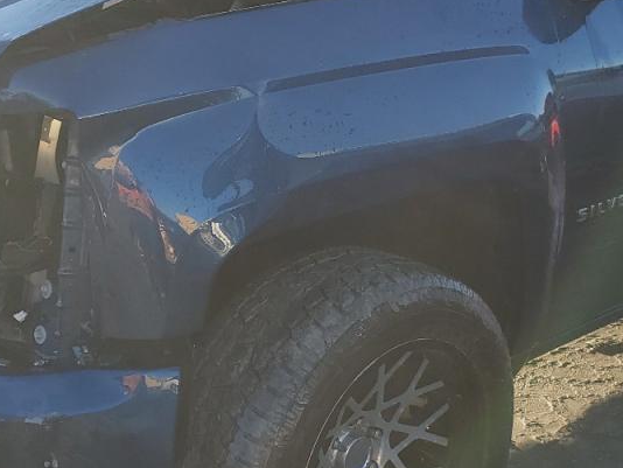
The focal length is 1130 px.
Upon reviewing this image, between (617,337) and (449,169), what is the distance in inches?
99.7

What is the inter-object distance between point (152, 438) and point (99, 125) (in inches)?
22.7

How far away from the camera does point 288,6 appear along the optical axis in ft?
7.45

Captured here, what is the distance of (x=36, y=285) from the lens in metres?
2.14

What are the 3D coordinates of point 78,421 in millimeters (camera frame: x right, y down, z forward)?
(-420, 339, 2020)

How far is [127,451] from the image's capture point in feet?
6.74

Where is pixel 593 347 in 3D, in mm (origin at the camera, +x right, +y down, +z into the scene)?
(1138, 460, 4590)

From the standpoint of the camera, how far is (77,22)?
2064 millimetres

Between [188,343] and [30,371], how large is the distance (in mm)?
305

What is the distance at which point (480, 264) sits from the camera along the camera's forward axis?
9.38ft

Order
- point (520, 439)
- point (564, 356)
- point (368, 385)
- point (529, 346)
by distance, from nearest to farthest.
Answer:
1. point (368, 385)
2. point (529, 346)
3. point (520, 439)
4. point (564, 356)

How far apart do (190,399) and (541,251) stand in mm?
1019

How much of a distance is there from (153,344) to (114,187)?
0.31 meters

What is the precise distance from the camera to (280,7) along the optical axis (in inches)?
88.9

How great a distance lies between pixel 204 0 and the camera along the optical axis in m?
2.24

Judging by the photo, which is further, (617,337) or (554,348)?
(617,337)

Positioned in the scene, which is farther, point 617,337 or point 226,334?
point 617,337

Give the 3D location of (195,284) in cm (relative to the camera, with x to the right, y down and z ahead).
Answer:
(-22, 9, 210)

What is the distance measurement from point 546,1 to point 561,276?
69 cm

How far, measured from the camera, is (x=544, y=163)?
2647 millimetres

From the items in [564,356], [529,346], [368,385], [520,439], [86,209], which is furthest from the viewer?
[564,356]

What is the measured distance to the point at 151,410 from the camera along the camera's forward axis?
81.1 inches

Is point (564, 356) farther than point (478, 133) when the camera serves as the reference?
Yes
